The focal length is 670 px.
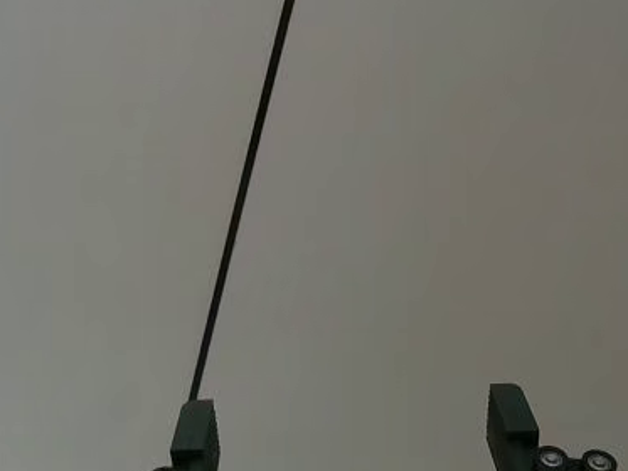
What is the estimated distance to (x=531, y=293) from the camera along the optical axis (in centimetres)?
30.0

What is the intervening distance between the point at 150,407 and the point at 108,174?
4.73 inches

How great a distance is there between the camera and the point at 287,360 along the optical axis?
0.32 meters

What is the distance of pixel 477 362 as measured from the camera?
0.32 m

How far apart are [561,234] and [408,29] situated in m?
0.11

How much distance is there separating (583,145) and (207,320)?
0.18 m

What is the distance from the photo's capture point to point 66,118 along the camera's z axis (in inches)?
10.64

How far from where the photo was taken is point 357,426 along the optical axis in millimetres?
332

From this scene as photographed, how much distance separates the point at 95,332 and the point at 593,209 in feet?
0.76

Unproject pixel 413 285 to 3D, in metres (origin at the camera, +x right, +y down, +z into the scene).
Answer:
(0.045, 0.022, 0.301)

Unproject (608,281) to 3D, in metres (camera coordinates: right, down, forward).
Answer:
(0.134, 0.021, 0.295)

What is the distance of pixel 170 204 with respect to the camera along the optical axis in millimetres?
285

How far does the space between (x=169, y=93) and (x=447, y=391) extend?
0.19 metres

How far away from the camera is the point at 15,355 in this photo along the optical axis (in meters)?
0.31

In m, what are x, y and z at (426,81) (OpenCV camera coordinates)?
(0.046, -0.063, 0.269)

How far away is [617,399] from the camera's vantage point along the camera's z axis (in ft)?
1.04

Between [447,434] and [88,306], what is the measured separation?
18.3 cm

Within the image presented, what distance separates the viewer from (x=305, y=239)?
0.969ft
